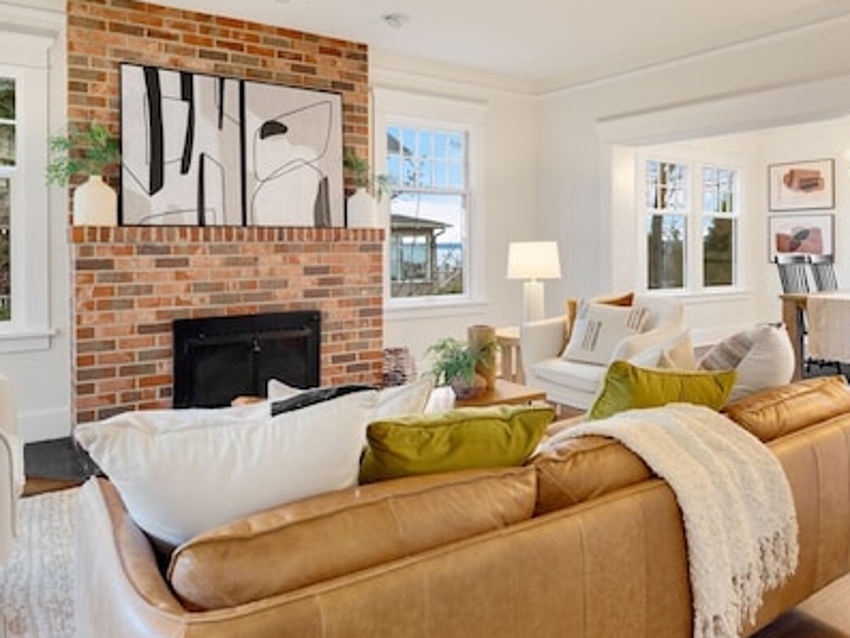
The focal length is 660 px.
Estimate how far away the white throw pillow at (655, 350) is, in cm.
263.9
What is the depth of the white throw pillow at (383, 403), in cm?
151.0
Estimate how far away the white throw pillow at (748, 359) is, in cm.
217.2
